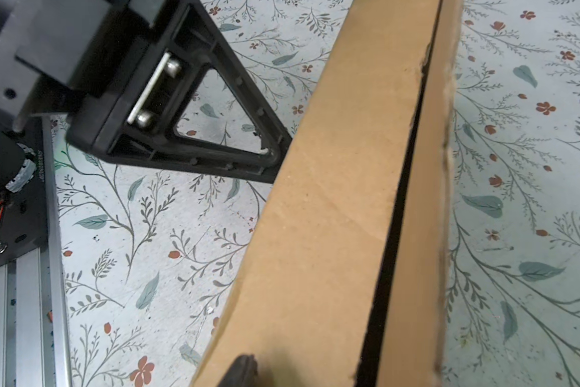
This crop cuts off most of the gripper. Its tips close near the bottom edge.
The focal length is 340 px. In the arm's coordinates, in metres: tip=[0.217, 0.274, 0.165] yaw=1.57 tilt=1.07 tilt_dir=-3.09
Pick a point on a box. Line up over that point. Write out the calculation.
Box: pixel (335, 301)
Going straight down, the gripper lands at: (316, 375)
Offset right in the picture ≈ 0.006 m
Offset up in the picture ≈ 0.019 m
Picture right, in the arm's axes = (cos(yaw), sin(yaw)) = (cos(1.57), sin(1.57)) = (0.001, 1.000)
Picture up, in the arm's axes = (-sin(yaw), cos(yaw)) = (-1.000, 0.001)
Move = offset right × picture right + offset up × picture up = 0.006 × (0.001, 1.000) + 0.019 × (-1.000, 0.001) = (-0.019, 0.006) m
Target = tip + move = (0.217, 0.274) + (-0.019, 0.006) = (0.198, 0.280) m
Distance to move = √((-0.019)² + 0.006²) = 0.01992 m
Already lined up (within 0.02 m)? 0.01992 < 0.02, so yes
